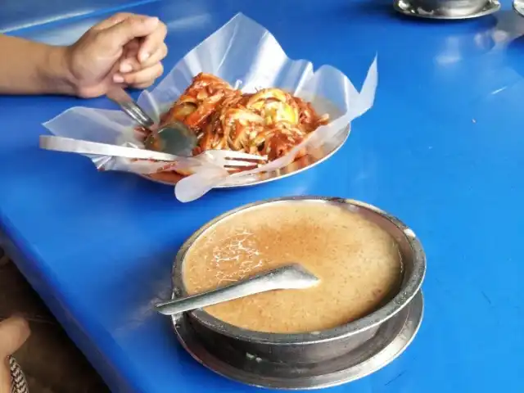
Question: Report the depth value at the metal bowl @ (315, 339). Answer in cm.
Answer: About 53.1 cm.

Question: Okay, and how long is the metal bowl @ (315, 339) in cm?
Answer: It's 14.8 cm long.

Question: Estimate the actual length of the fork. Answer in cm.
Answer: 18.3 cm.

